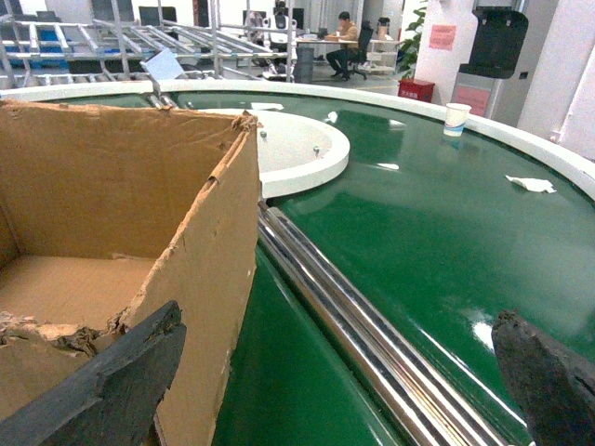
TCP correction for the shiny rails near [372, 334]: right: 6 cm and down: 24 cm
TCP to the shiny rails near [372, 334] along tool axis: 23 cm
